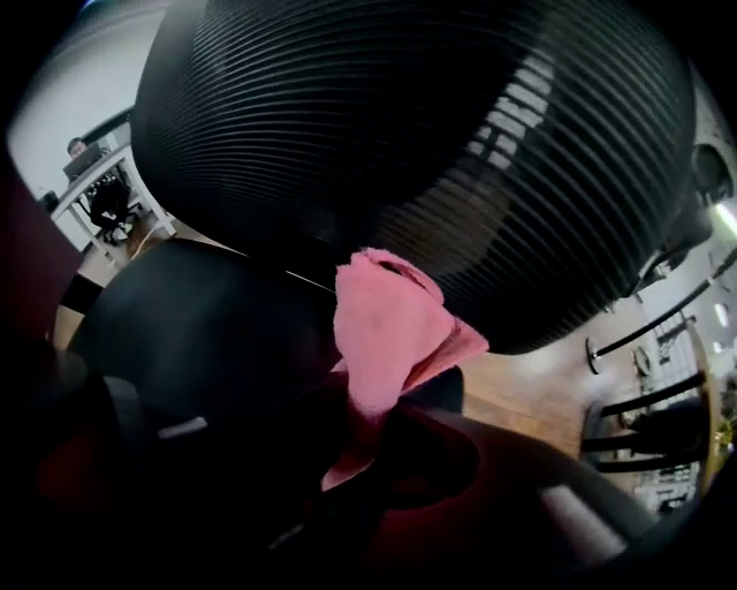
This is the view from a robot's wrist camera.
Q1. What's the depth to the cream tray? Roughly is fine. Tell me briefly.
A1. I don't see the cream tray anywhere in the frame.

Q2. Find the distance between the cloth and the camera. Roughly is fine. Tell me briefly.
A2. Its depth is about 94 millimeters.

